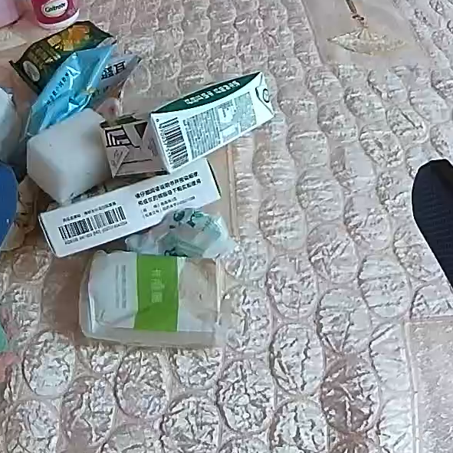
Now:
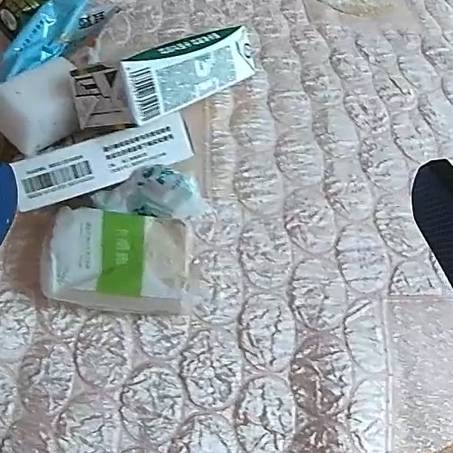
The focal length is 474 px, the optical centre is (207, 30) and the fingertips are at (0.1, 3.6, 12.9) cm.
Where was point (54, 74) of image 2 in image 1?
[83, 126]
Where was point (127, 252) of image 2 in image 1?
[161, 291]
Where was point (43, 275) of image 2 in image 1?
[81, 316]
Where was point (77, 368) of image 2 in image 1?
[118, 401]
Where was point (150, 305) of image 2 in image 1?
[186, 339]
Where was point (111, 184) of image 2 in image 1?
[143, 228]
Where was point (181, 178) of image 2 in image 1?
[210, 219]
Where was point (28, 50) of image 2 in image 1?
[56, 102]
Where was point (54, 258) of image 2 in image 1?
[91, 300]
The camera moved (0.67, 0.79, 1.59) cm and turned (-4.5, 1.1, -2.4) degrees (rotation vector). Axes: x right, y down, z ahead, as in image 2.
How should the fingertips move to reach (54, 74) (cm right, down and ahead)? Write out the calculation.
Match in image 1: (83, 126)
Lens distortion: too large to triangulate
Depth by eye: about 26.9 cm
Right of the camera: about -9.1 cm
Down from the camera: about 2.6 cm
Offset = (right, down, depth) - fingertips = (-9.1, 2.6, 26.9) - (0.1, 3.6, 12.9) = (-9.2, -1.0, 14.0) cm
Between the fingers? no
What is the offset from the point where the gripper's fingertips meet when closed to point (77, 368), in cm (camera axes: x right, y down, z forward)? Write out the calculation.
Match in image 1: (118, 401)
Lens distortion: too large to triangulate
Depth by eye: about 18.4 cm
Right of the camera: about -6.4 cm
Down from the camera: about 16.7 cm
Offset = (right, down, depth) - fingertips = (-6.4, 16.7, 18.4) - (0.1, 3.6, 12.9) = (-6.5, 13.1, 5.5) cm
Between the fingers? no
